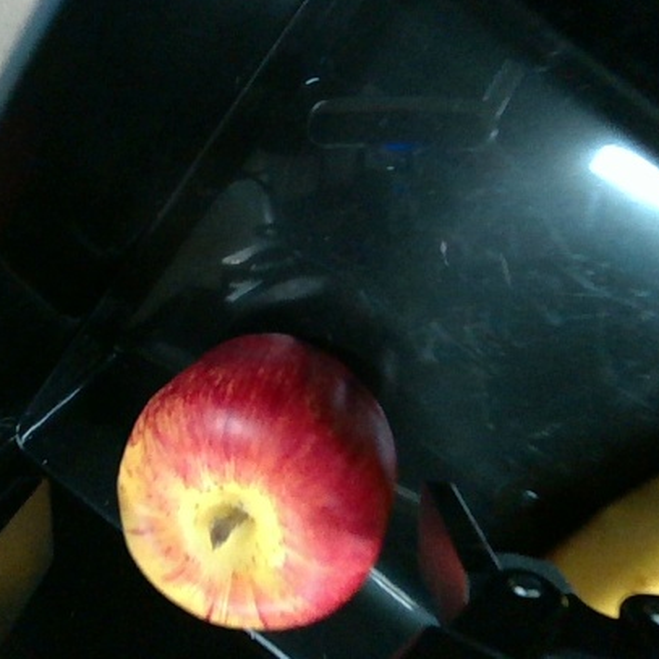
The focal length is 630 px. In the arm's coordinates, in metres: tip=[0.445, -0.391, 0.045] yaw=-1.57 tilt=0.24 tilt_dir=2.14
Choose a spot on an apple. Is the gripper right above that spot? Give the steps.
Apple: pixel (256, 476)
Where the gripper would land: (234, 514)
Gap right in the image ≈ 0.011 m
Gap up in the image ≈ 0.023 m
Image right, in the arm's axes = (cos(yaw), sin(yaw)) = (cos(-1.57), sin(-1.57)) = (0.001, -1.000)
Image up, in the arm's axes = (-sin(yaw), cos(yaw)) = (1.000, 0.001)
Move = gap right × image right + gap up × image up = 0.011 × (0.001, -1.000) + 0.023 × (1.000, 0.001) = (0.023, -0.011) m
New position = tip + move = (0.445, -0.391) + (0.023, -0.011) = (0.468, -0.402) m
Distance to move = √(0.023² + (-0.011)²) = 0.025 m
Lined up (within 0.02 m)? 0.025 ≥ 0.02, so no
